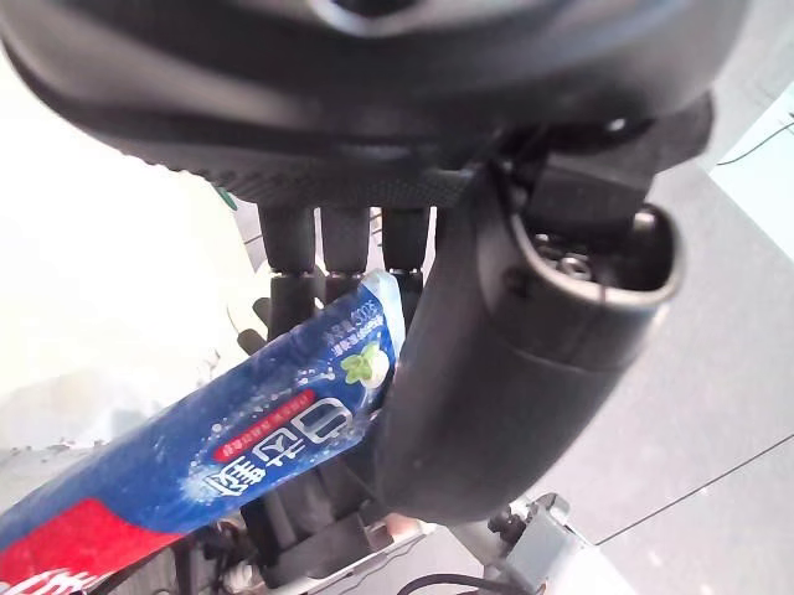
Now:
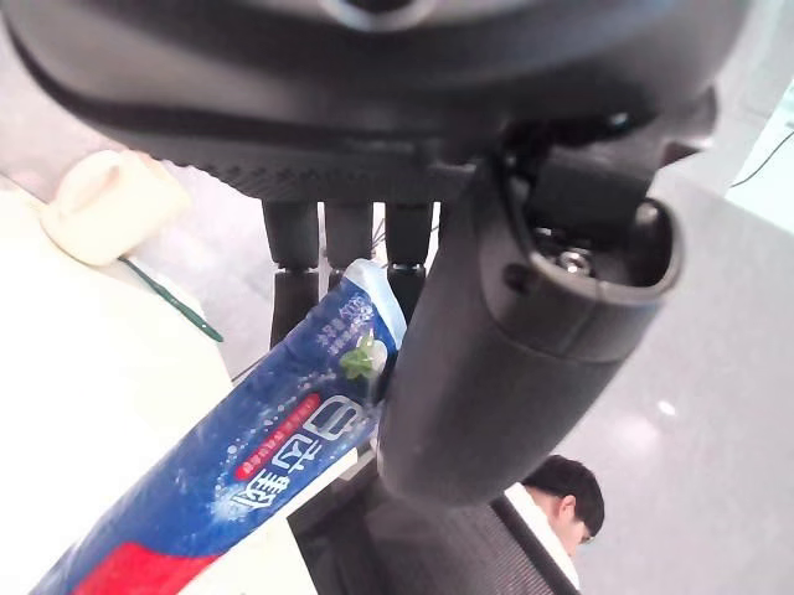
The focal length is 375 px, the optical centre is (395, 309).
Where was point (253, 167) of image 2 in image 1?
on the gripper
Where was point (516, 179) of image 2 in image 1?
on the gripper
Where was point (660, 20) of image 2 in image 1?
on the gripper
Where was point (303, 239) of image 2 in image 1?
on the gripper
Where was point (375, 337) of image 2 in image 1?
moved
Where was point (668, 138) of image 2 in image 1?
on the gripper
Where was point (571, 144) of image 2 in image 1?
on the gripper
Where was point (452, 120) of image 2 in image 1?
on the gripper
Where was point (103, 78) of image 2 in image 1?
on the gripper
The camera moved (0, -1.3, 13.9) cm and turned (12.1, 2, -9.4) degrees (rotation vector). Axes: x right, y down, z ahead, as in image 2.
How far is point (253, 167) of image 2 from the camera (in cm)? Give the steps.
In image 1: it moves with the camera, so can't triangulate
Estimated depth: about 4.9 cm
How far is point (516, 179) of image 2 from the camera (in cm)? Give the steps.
In image 1: it moves with the camera, so can't triangulate
Estimated depth: about 7.3 cm
